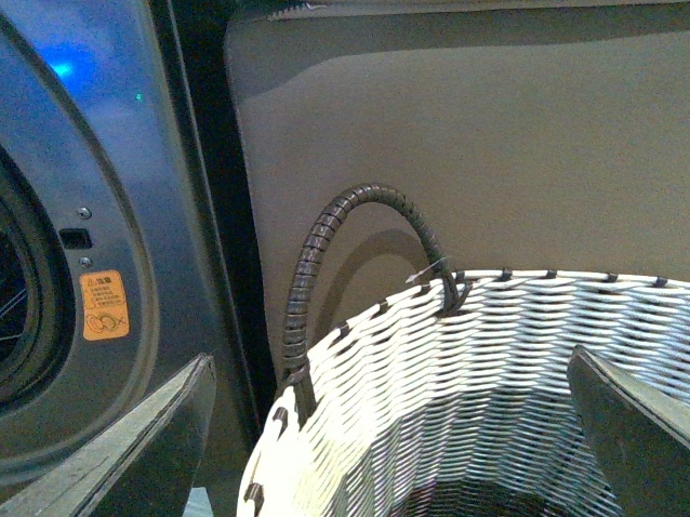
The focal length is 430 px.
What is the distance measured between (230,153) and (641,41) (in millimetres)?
258

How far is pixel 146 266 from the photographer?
30.2cm

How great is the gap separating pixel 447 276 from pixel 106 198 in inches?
9.09

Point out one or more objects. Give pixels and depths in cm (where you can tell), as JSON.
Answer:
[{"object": "dark hoop handle", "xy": [324, 238]}, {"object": "white woven basket", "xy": [453, 378], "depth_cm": 34.4}, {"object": "washing machine", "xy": [108, 215], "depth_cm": 28.4}]

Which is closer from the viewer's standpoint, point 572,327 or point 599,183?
point 599,183

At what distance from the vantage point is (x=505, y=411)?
1.223ft

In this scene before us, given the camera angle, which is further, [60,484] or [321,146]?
[321,146]

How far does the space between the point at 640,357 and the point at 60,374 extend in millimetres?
470

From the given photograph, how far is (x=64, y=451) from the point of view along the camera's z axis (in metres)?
0.396

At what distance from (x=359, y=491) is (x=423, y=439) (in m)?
0.073

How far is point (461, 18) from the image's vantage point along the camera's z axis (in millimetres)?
246

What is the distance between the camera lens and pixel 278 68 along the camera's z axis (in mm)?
259

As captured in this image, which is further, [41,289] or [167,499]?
[41,289]

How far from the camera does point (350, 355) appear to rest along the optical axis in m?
0.258

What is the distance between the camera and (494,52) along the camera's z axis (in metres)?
0.252

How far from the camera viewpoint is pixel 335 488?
28.6 cm

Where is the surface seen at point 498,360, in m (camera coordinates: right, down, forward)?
(0.123, 0.082, 0.344)

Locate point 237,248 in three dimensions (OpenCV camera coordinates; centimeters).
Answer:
(-8.2, -0.8, 32.8)
